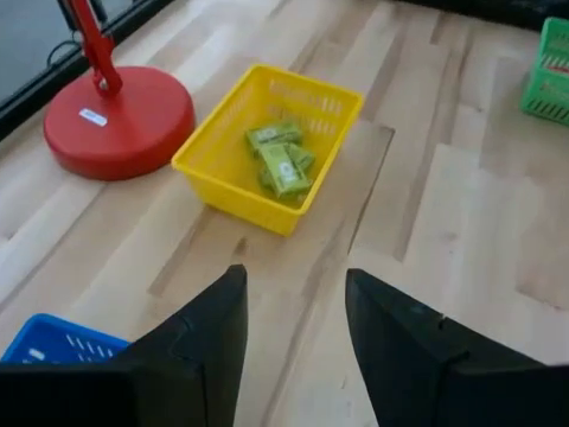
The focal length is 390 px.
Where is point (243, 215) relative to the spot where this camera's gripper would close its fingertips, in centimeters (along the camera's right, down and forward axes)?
(-4.0, -1.9, 22.6)

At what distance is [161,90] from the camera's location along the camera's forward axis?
0.41 metres

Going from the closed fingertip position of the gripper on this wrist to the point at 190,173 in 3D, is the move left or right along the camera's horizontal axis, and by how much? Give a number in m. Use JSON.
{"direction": "left", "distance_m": 0.080}

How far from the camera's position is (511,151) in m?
0.42

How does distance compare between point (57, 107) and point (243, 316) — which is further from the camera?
point (57, 107)

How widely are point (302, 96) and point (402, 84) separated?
0.16 metres

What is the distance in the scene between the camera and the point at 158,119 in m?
0.38

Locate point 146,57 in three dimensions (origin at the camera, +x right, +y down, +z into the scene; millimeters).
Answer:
(-180, -203, 489)

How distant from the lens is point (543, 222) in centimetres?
36.6

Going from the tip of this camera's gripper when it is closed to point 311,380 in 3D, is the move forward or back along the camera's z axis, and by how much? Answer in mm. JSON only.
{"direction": "forward", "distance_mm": 161}

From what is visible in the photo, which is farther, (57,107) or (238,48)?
(238,48)

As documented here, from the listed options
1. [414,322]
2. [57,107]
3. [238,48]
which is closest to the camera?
[414,322]

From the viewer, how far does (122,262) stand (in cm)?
31.5

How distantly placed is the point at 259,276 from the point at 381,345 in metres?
0.24

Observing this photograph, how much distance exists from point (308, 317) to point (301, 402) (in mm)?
62

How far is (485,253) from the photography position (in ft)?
1.12

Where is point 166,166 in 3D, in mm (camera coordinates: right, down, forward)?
(-119, -47, 380)

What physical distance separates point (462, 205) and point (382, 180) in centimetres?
7.8

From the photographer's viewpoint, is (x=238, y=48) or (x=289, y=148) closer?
(x=289, y=148)

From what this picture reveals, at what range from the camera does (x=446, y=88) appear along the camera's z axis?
1.559ft

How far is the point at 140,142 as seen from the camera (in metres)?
0.36

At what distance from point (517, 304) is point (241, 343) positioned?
11.88 inches

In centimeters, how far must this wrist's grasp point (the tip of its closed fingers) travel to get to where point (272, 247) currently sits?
22.4

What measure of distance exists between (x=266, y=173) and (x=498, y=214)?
0.22 metres

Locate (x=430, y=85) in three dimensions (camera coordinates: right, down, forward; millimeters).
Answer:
(177, -155, 477)

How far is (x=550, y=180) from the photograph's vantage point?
0.40 meters

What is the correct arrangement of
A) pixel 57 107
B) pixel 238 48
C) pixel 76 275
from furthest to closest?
pixel 238 48, pixel 57 107, pixel 76 275
